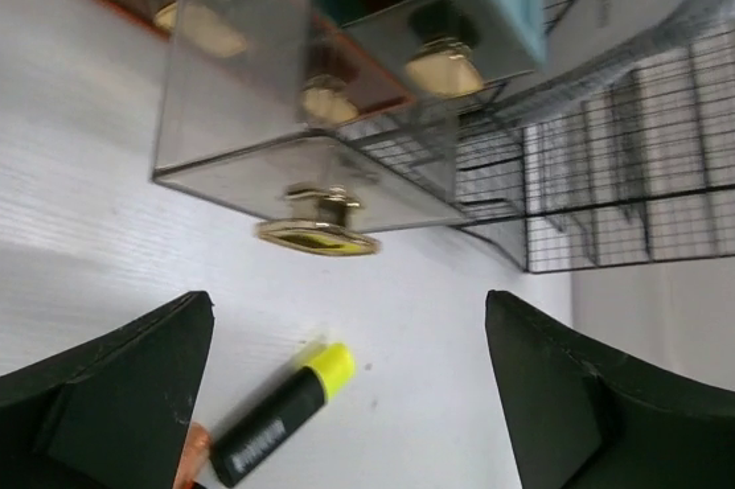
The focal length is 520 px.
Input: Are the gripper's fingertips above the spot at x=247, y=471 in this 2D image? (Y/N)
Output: Y
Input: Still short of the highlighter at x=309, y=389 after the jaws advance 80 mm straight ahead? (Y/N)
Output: N
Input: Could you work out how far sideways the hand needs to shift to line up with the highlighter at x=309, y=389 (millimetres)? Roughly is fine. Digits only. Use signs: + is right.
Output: -24
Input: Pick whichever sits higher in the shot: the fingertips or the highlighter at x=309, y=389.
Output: the fingertips
